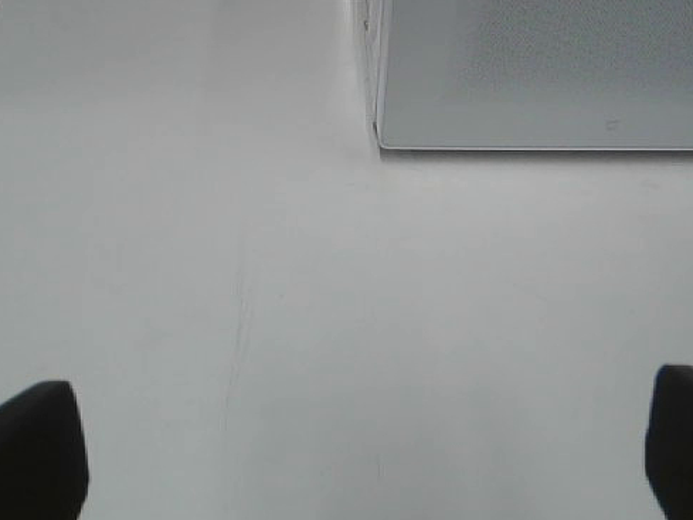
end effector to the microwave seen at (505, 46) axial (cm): 41
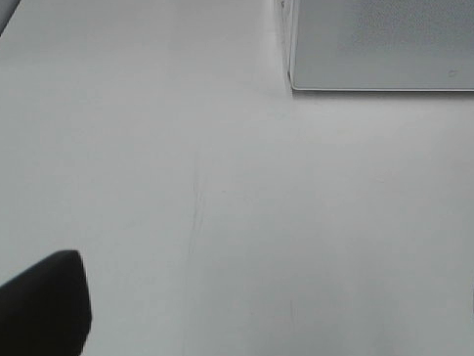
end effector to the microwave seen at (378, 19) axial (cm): 41
